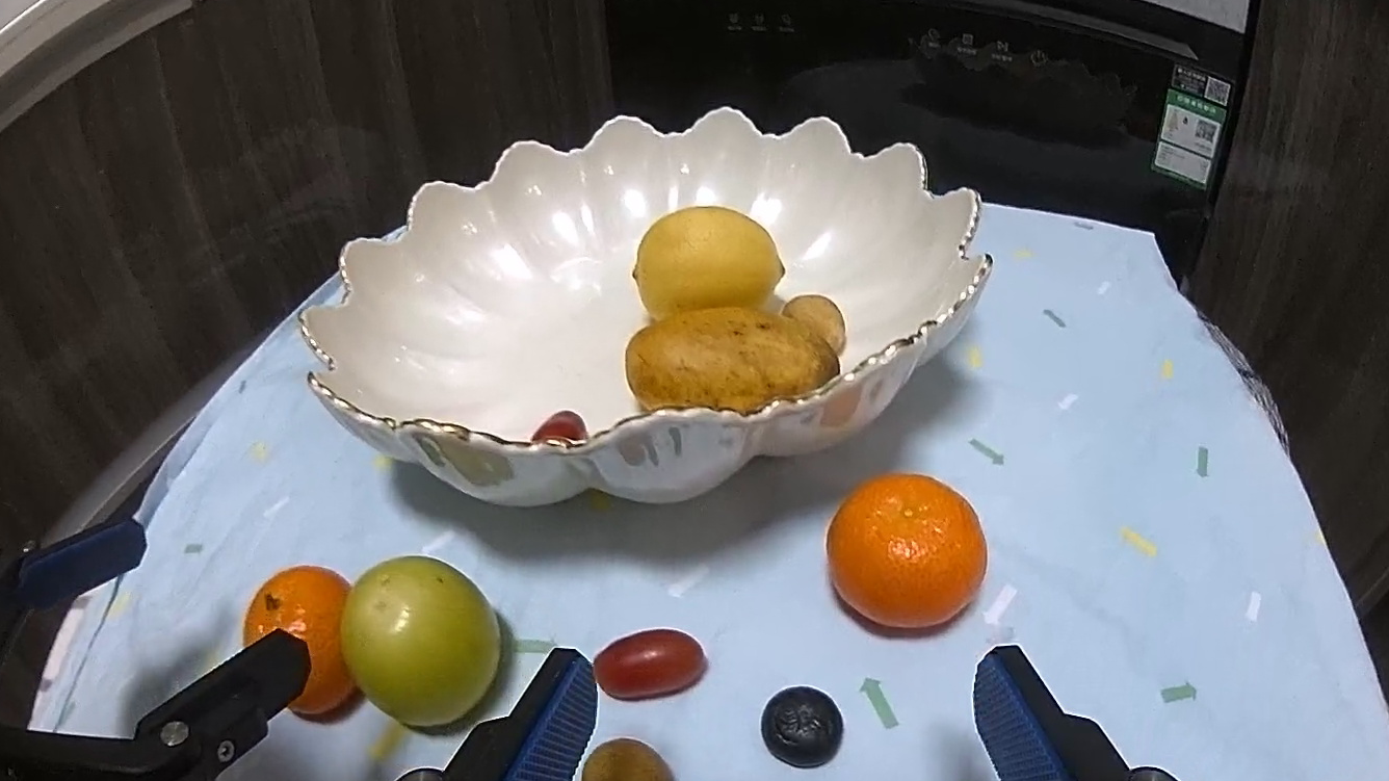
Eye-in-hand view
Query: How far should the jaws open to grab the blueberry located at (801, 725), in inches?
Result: 0.8
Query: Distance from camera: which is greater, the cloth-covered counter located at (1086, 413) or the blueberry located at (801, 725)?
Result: cloth-covered counter
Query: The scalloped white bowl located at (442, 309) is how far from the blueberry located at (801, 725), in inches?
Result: 10.0
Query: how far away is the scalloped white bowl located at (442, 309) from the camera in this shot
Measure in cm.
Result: 27.3
